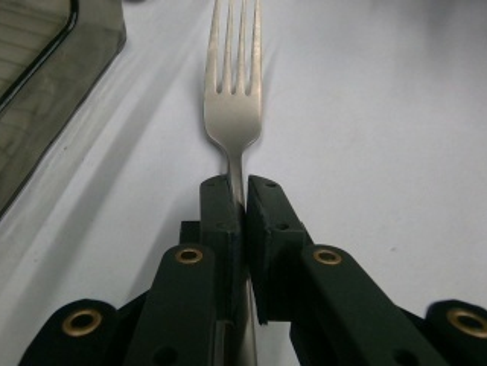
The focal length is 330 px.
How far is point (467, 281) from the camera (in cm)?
11.0
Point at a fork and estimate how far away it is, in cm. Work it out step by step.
Position in the image: (232, 101)
Edge pixels: (204, 102), (261, 102)
Size in pixels = 261 - 204 = 57 px
Physical size: about 2.3 cm
Depth = focal length * physical size / size in pixels = 330 * 2.3 / 57 = 13.3 cm
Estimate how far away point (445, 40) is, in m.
0.17
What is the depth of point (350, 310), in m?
0.05
